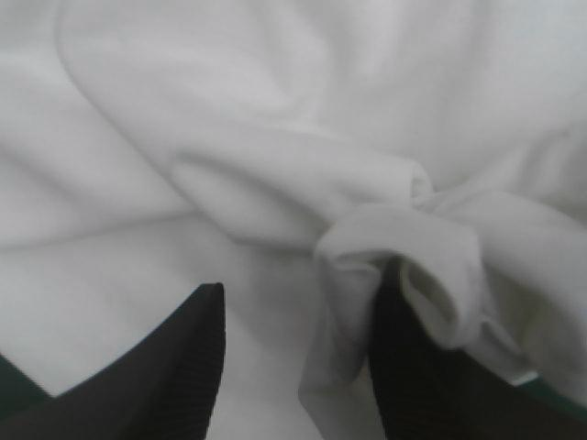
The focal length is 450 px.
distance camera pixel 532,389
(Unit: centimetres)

13.3 cm

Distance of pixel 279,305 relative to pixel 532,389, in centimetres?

7.9 cm

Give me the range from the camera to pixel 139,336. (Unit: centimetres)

17.3 cm

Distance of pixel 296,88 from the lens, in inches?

5.1 in

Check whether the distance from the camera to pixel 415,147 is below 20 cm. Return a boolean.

True

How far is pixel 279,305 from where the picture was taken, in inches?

5.9 in

